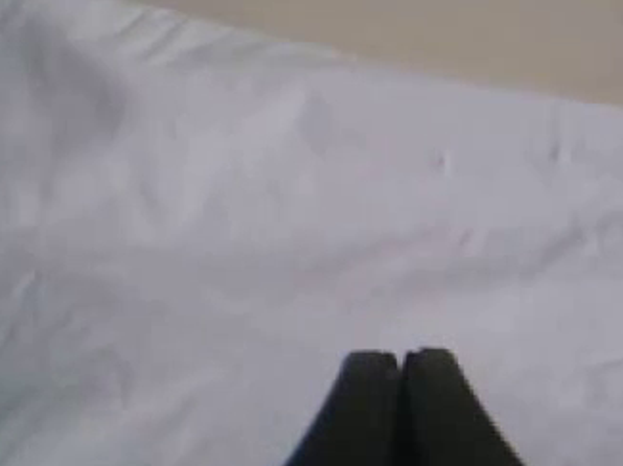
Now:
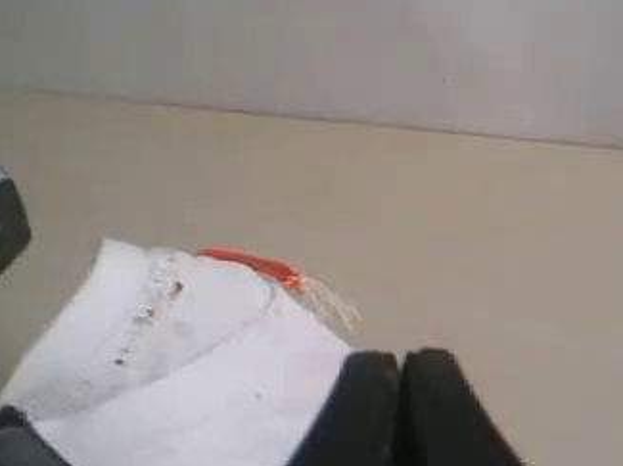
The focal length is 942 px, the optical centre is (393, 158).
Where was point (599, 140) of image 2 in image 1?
out of view
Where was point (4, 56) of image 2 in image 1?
out of view
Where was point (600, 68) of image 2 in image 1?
out of view
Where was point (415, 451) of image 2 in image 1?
on the gripper
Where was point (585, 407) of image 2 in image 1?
out of view
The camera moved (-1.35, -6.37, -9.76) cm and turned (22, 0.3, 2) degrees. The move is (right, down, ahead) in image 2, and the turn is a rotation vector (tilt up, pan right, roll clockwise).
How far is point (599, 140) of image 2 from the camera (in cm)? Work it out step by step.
Same point in image 1: out of view, so can't triangulate
Depth by eye ≈ 64.1 cm
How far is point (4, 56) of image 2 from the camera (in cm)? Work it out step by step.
Same point in image 1: out of view, so can't triangulate
Depth by eye ≈ 86.8 cm
